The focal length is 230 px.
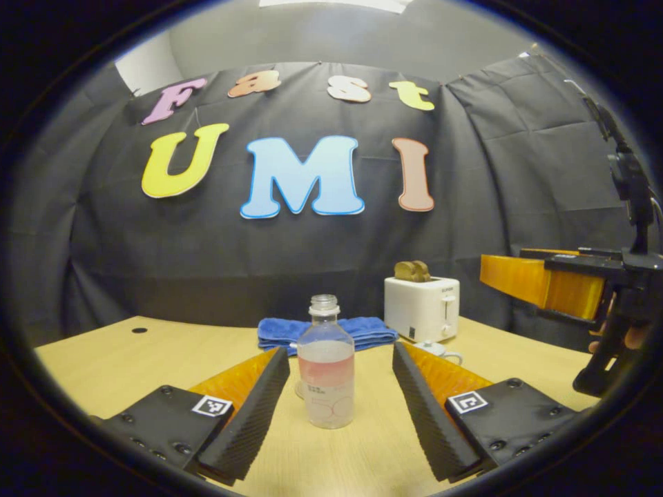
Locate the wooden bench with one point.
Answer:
(119, 352)

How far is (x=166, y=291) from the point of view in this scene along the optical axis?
620 millimetres

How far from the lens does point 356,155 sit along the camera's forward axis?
0.68m

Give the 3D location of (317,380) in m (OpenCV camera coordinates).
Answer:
(-0.016, 0.163, 0.201)

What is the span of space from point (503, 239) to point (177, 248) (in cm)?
113.7

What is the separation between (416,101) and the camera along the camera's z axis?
69.3 centimetres

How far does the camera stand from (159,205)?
629 millimetres

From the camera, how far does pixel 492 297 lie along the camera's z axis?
631mm

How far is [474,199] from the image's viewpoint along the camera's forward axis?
0.62m

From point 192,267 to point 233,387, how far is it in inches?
27.09

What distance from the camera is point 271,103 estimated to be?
2.233 feet

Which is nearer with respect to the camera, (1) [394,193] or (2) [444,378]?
(2) [444,378]

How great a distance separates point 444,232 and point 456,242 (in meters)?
0.06

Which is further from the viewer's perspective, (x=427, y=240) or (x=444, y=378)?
(x=427, y=240)

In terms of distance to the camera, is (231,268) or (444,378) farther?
(231,268)

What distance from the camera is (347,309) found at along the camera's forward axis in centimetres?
64.8

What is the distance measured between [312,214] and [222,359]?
51.6 cm

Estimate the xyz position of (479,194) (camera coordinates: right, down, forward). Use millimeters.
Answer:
(519, -222, 630)
